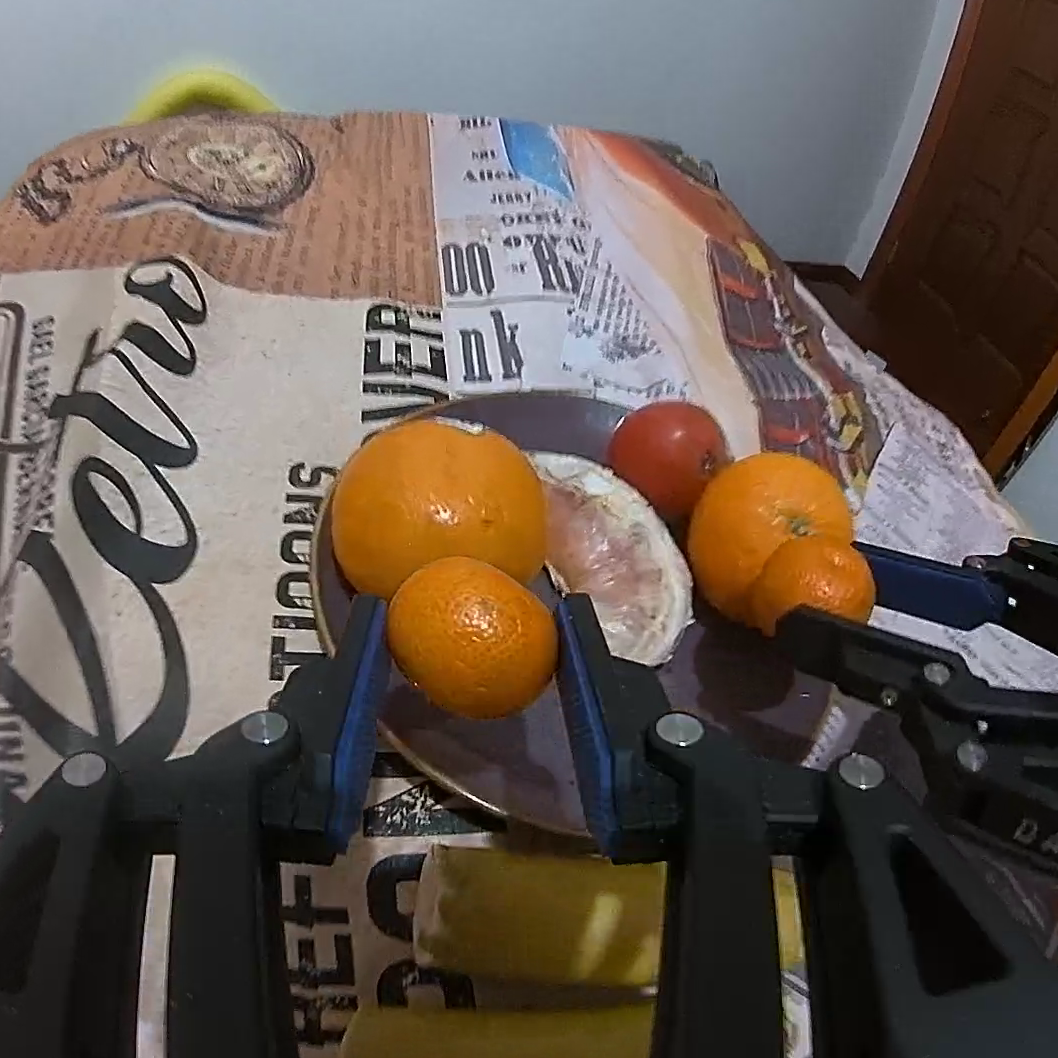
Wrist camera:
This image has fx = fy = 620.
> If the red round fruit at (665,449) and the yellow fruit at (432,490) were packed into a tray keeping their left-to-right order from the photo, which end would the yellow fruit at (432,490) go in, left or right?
Left
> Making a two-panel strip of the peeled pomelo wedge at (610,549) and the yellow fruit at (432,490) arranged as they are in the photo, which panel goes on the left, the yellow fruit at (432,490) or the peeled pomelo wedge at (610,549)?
The yellow fruit
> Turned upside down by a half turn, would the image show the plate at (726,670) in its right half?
No
